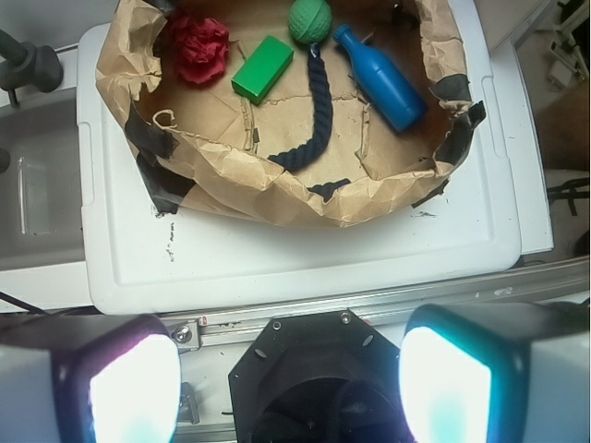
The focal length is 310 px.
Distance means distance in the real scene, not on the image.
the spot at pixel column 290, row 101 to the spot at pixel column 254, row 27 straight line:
8.1 cm
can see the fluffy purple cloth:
NO
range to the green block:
27.1 cm
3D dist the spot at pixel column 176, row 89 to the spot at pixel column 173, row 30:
4.8 cm
